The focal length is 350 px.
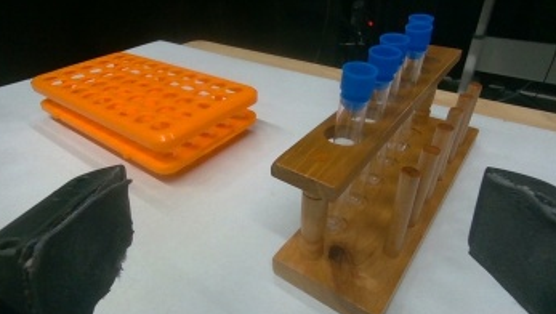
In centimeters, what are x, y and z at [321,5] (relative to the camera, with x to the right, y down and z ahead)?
(18.6, -65.6, 151.9)

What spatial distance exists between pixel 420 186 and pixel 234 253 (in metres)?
0.124

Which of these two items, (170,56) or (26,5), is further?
(26,5)

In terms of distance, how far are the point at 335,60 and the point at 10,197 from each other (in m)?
1.598

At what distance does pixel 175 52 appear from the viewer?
616mm

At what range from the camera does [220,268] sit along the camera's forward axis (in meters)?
0.221

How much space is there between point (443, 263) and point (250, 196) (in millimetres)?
143

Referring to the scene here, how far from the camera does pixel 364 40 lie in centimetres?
194.9

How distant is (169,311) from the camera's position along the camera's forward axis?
0.195 meters

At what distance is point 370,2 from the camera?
2001 mm

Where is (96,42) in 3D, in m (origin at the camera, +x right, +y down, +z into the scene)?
(-0.595, -0.377, 1.118)

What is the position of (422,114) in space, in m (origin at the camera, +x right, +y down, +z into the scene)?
(0.138, -0.041, 0.339)

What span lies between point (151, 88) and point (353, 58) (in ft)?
5.624

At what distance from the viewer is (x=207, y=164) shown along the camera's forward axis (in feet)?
1.051

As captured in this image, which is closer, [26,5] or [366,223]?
[366,223]

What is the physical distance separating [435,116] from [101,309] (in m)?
0.362

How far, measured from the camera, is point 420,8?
162.4 cm

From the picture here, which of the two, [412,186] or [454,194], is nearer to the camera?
[412,186]

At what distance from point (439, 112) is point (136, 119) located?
32.1 centimetres

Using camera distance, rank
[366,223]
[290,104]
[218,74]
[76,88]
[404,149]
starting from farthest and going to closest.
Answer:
[218,74] > [290,104] > [76,88] > [404,149] > [366,223]

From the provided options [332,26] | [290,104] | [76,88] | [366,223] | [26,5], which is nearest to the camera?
[366,223]

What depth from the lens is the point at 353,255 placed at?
0.210 meters

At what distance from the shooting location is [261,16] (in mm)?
1609
